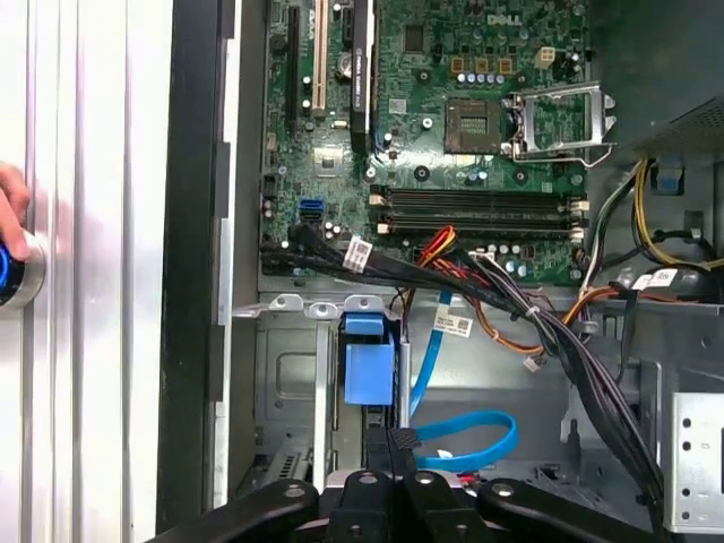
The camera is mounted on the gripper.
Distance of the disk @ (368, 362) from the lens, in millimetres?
197 millimetres.
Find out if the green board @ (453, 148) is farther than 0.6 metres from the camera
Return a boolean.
False
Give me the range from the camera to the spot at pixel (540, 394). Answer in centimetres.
35.2 centimetres.
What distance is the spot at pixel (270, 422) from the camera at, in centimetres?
34.6 centimetres.
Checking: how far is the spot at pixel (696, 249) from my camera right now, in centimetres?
34.5 centimetres.
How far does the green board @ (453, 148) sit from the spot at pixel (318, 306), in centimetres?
19.9 centimetres.
